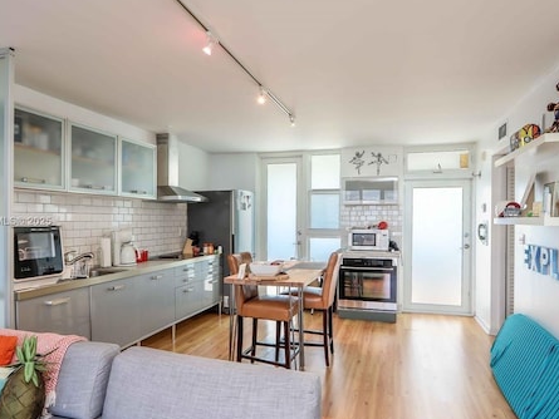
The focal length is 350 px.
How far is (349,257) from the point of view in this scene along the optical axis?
4930mm

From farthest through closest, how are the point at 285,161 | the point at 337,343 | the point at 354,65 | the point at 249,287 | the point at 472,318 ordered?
the point at 285,161, the point at 472,318, the point at 337,343, the point at 249,287, the point at 354,65

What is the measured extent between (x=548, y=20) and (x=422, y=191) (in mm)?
3475

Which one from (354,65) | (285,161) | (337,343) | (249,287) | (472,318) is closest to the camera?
(354,65)

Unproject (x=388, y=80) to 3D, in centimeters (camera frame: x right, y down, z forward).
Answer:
(88, -103, 284)

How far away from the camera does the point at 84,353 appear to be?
1.76 metres

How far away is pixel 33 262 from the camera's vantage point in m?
2.91

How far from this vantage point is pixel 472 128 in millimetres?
4279

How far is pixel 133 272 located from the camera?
11.5 ft

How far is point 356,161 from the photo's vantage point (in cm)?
542

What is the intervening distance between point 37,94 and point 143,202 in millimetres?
1744

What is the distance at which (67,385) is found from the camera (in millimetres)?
1694

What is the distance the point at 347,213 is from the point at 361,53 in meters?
3.37

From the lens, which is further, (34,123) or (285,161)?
(285,161)

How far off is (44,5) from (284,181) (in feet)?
14.0

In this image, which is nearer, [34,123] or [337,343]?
[34,123]

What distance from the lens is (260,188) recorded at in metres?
6.01

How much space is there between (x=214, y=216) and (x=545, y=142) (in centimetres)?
416

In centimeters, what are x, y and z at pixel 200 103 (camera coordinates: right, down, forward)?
(-75, -101, 347)

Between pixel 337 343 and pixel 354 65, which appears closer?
pixel 354 65

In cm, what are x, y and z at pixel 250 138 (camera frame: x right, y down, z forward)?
(-38, -97, 493)

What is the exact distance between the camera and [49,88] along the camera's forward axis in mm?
3128

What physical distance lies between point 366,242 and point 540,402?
3.08 meters
